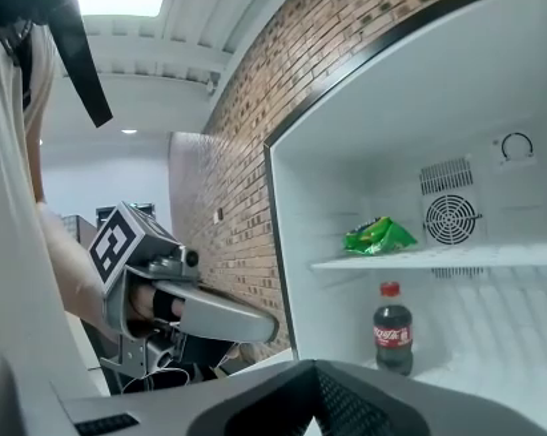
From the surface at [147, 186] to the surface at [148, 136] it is 129.2 cm.
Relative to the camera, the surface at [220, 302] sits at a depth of 14.5 cm.
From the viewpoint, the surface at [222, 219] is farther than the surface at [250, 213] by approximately 44.1 cm.
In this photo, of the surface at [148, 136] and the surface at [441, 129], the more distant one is the surface at [148, 136].
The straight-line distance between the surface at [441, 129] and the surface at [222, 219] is 155.6 cm.
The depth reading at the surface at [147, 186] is 474.0 cm.
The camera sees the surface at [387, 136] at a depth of 27.3 cm.
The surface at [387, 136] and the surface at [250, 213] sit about 97.8 cm from each other.
